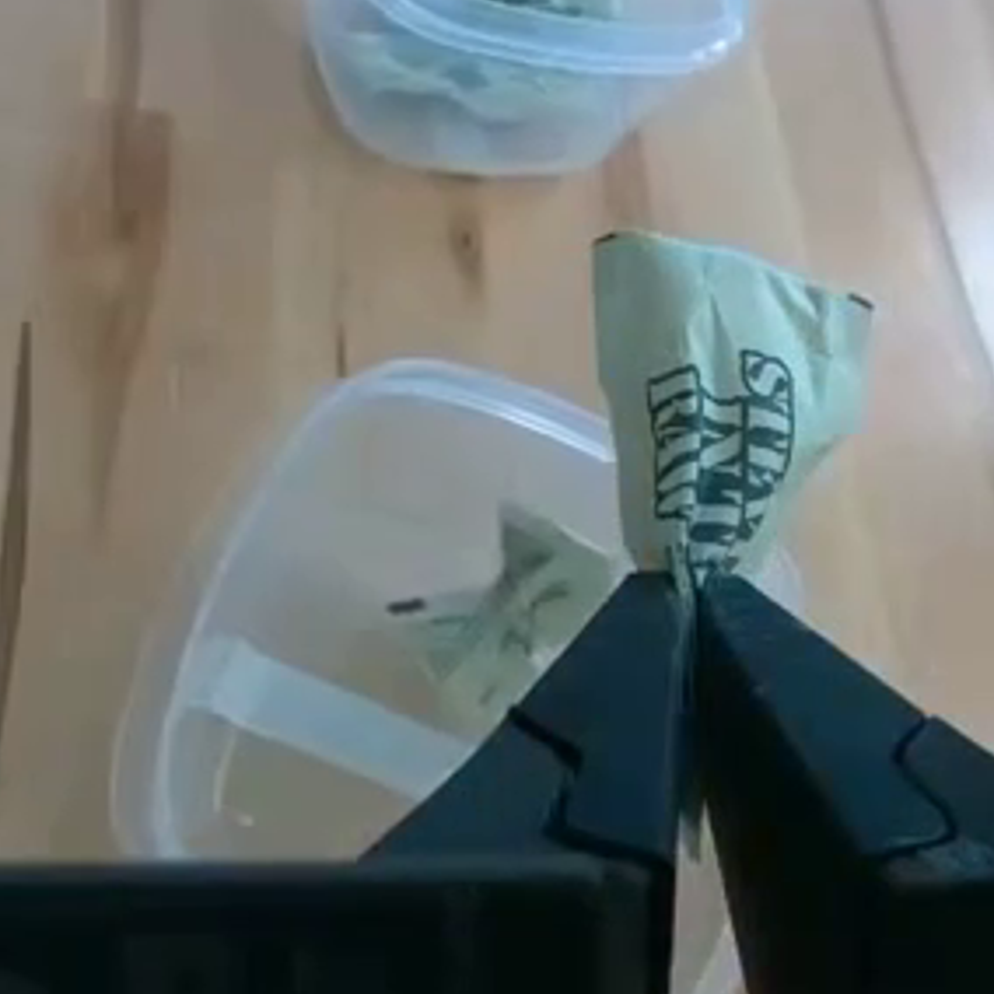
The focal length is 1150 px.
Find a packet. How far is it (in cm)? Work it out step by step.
Location: (722, 379)
Edge pixels: (610, 407), (859, 407)
Size in pixels = 859 − 610 = 249 px
True size ≈ 2.7 cm
Distance from the camera = focal length × true size ÷ size in pixels = 1150 × 2.7 ÷ 249 = 12.5 cm
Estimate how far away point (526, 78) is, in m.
0.21
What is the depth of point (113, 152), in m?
0.22
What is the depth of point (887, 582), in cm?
25.6
